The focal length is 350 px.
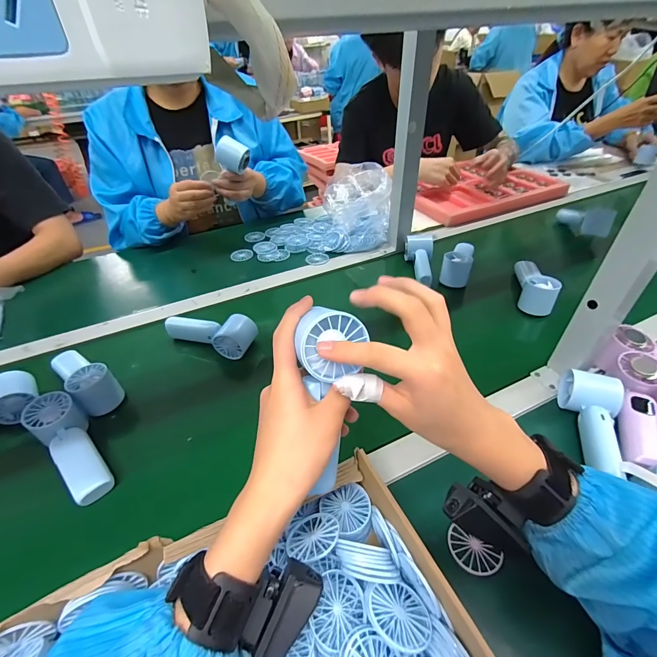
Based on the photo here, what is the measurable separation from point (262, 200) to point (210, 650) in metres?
0.861

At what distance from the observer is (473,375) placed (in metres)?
0.688

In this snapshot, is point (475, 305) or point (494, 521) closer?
point (494, 521)

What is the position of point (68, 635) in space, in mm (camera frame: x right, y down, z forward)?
(-150, 177, 200)

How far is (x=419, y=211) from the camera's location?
0.918 meters

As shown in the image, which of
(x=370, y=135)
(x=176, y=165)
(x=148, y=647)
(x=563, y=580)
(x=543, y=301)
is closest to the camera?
(x=148, y=647)

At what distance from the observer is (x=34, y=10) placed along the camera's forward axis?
0.097 meters

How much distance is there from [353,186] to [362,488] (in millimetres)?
745

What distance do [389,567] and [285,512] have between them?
133 millimetres

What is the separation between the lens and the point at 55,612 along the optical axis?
26.3cm

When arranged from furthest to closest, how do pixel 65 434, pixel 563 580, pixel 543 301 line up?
pixel 543 301 → pixel 65 434 → pixel 563 580

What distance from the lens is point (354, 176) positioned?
873mm

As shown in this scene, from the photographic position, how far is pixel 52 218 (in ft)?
2.674

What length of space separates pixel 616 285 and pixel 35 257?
1.041 m

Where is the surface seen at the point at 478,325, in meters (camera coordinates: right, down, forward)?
(0.295, -0.007, 0.682)

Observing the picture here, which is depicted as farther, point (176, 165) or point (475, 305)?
point (176, 165)

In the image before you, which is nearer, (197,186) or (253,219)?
(197,186)

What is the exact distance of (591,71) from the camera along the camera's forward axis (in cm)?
110.3

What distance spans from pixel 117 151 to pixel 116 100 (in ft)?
0.354

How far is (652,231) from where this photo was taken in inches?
13.41

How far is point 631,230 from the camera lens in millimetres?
356

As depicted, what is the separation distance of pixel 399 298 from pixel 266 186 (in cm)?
73.9

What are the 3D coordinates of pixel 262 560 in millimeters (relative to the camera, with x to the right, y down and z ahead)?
(-42, 147, 219)
